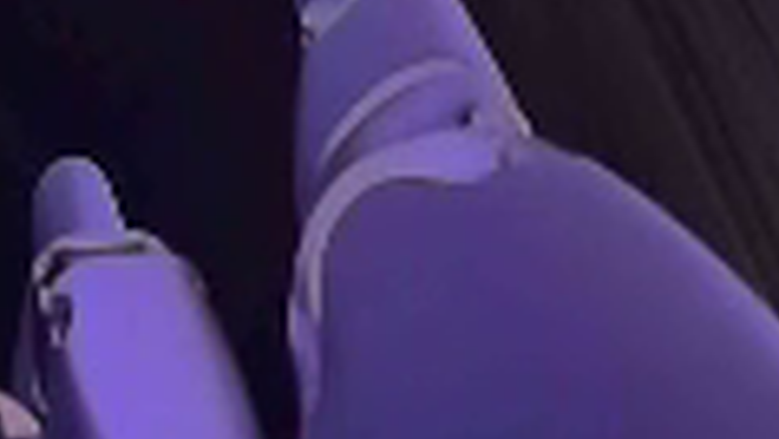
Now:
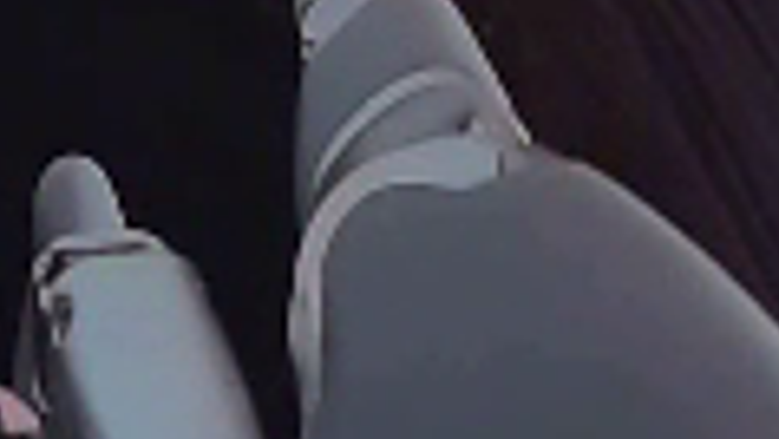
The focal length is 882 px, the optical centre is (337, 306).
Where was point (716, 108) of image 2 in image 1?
[699, 61]
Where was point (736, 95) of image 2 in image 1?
[719, 50]
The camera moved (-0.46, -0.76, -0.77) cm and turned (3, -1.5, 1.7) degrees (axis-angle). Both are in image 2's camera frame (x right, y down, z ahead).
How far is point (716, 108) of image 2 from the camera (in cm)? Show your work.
Same point in image 1: (699, 61)
Lens distortion: too large to triangulate
Estimated depth ≈ 174.9 cm
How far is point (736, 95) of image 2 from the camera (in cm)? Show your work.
Same point in image 1: (719, 50)
Lens distortion: too large to triangulate
Estimated depth ≈ 183.9 cm
